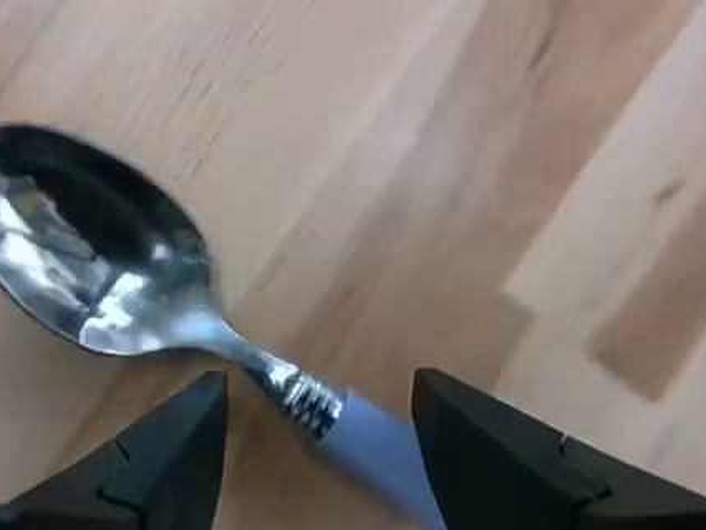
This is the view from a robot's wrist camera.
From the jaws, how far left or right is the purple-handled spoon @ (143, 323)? Something like 3.6 cm to the left.
